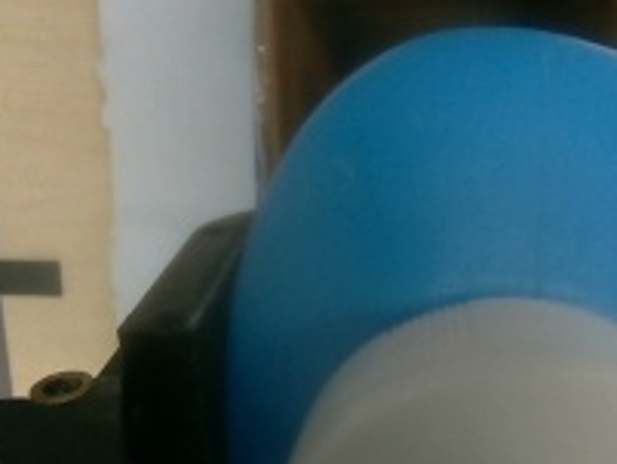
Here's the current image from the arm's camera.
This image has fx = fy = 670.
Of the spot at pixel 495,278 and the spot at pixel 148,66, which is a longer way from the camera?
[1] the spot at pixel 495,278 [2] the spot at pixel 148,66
2

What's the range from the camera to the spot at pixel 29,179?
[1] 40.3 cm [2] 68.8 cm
1

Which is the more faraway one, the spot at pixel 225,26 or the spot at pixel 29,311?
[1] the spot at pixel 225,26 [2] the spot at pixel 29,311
2

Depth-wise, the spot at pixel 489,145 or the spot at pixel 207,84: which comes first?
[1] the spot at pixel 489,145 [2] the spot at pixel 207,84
1

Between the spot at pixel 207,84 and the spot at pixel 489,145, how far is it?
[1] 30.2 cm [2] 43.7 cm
1

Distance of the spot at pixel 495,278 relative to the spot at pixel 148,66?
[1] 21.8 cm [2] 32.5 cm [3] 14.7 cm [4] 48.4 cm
2

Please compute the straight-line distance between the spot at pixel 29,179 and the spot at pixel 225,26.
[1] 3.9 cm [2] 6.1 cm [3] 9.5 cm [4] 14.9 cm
4

